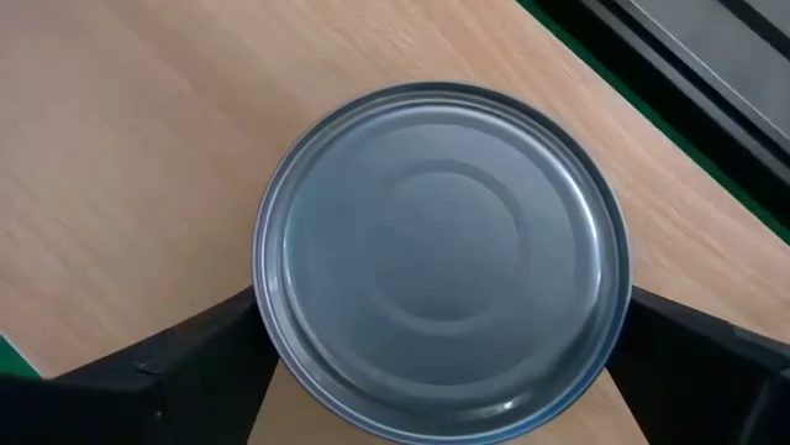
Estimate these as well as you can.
Is the board @ (124, 124) positioned less than 7.2 cm from the arm's fingertips?
[1] Yes
[2] No
2
What's the image-vertical offset of the silver-lidded can @ (440, 252) from the gripper's line in the wrist camera (centimetres)?
up by 1.8 cm
Tell me the distance from the camera to the silver-lidded can @ (440, 252).
[1] 5.8 cm
[2] 9.0 cm
2
